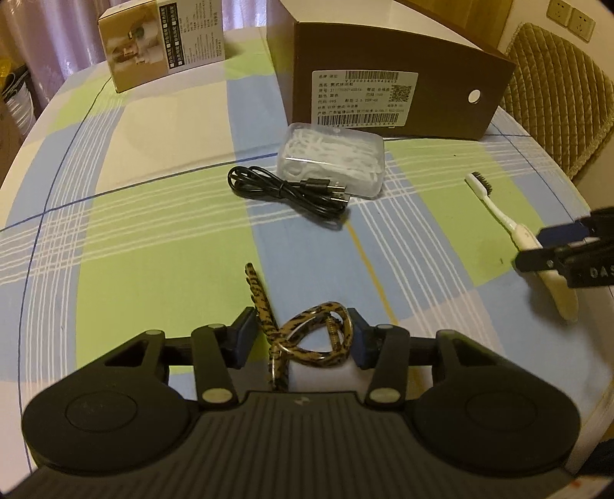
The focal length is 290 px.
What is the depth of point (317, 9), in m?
0.395
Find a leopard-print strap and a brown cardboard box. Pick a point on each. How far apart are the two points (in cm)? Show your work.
Leopard-print strap: pixel (284, 338), depth ≈ 14.9 cm
Brown cardboard box: pixel (408, 71), depth ≈ 21.3 cm
Offset across the image ≈ 23.3 cm
Depth offset = 21.3 − 14.9 = 6.4 cm
Straight-line distance = √(offset across the image² + depth offset²) = √(23.3² + 6.4²) = 24.2 cm
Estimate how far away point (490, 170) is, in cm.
26.8
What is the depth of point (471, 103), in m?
0.247
